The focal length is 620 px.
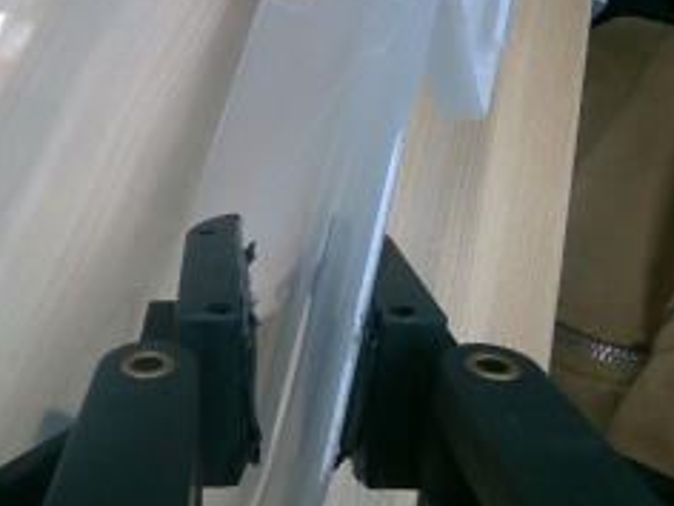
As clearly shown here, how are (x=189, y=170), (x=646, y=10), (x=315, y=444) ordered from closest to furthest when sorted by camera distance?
1. (x=315, y=444)
2. (x=189, y=170)
3. (x=646, y=10)

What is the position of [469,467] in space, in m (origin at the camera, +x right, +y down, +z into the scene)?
(0.014, 0.023, 0.069)

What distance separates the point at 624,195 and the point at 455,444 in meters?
0.20

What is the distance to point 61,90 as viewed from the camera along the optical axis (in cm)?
17.5

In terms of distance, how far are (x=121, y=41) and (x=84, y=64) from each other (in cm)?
1.4

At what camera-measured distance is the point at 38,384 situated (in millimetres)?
146

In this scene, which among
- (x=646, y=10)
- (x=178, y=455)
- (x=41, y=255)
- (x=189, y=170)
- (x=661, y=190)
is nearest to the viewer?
(x=178, y=455)

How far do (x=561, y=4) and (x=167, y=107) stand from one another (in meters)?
0.16

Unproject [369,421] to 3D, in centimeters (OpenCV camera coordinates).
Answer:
(0.4, 2.4, 8.7)

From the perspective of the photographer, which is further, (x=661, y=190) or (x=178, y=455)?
(x=661, y=190)

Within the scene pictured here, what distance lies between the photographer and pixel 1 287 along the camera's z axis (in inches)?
5.93

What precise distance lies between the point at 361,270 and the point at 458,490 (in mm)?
30

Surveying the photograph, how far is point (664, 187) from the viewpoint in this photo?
251 millimetres

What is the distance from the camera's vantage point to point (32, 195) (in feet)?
0.53

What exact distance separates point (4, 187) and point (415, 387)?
0.428 ft

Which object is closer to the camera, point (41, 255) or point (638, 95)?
point (41, 255)

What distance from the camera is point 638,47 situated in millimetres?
333

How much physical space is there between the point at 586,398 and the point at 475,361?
0.16 meters

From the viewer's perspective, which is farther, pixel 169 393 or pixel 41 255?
pixel 41 255

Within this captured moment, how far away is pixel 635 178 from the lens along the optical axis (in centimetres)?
25.3

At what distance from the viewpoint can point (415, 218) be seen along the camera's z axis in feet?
0.66

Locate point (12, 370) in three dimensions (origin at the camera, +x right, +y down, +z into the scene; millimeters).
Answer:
(-82, 30, 145)

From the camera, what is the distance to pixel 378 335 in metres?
0.09
